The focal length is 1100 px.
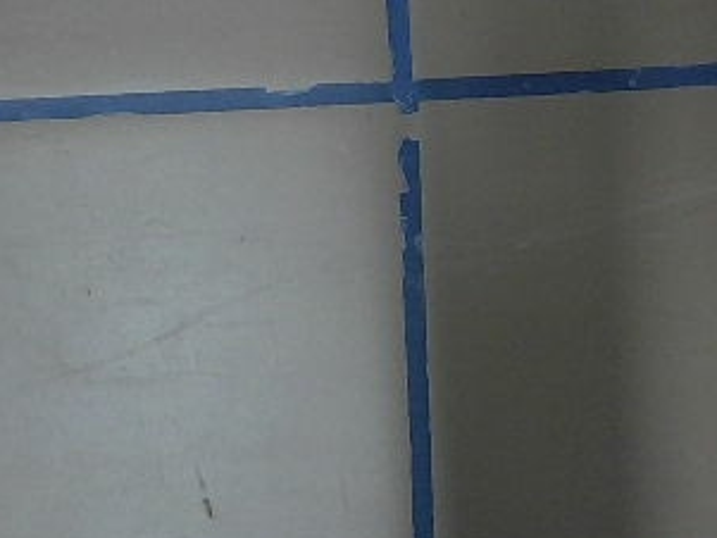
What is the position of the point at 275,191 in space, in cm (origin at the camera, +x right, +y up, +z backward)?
(-3.9, 3.6, -50.9)

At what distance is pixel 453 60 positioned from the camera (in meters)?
0.498

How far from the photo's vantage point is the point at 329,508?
540 mm

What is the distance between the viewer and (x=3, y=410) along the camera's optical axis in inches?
20.79

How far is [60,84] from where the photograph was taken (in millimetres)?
497

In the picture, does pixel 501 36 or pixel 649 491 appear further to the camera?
pixel 649 491

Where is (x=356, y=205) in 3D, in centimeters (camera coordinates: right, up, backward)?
(-0.1, 2.9, -51.1)

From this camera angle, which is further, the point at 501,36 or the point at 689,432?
the point at 689,432

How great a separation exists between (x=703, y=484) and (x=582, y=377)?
3.15 inches

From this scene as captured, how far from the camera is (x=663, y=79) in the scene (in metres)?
0.501

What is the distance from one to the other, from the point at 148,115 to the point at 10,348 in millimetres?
129

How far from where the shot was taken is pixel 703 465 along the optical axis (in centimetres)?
53.9

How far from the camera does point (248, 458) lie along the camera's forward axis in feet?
1.754

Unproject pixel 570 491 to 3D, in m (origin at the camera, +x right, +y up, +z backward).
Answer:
(0.102, -0.106, -0.541)

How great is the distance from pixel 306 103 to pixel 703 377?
0.228 meters

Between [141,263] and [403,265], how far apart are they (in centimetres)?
12.2

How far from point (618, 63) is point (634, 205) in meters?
0.067

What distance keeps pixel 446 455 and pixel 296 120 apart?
0.576ft

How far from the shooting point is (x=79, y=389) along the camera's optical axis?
1.727ft

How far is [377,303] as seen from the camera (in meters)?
0.520

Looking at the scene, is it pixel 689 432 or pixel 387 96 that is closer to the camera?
pixel 387 96
